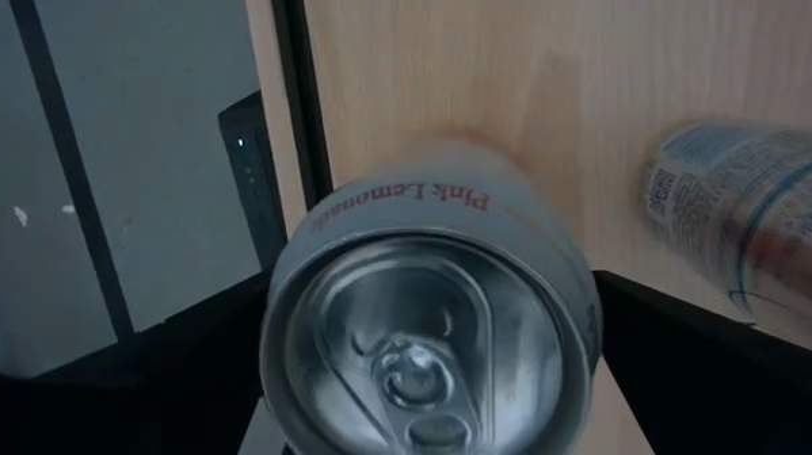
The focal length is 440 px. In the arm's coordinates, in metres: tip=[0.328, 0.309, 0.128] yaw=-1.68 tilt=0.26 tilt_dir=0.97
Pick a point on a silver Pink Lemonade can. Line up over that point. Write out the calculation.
Silver Pink Lemonade can: pixel (427, 320)
Where the gripper would land: (443, 291)
Gap right in the image ≈ 0.002 m
Gap up in the image ≈ 0.008 m (measured in the arm's xy plane; from this camera angle, the point appears below the landing spot)
Image right, in the arm's axes = (cos(yaw), sin(yaw)) = (cos(-1.68), sin(-1.68)) = (-0.109, -0.994)
Image up, in the arm's axes = (-sin(yaw), cos(yaw)) = (0.994, -0.109)
Move = gap right × image right + gap up × image up = 0.002 × (-0.109, -0.994) + 0.008 × (0.994, -0.109) = (0.008, -0.003) m
Target = tip + move = (0.328, 0.309) + (0.008, -0.003) = (0.336, 0.306) m
Distance to move = √(0.008² + (-0.003)²) = 0.009 m
Lined up to begin with (within 0.02 m)? 0.009 < 0.02, so yes
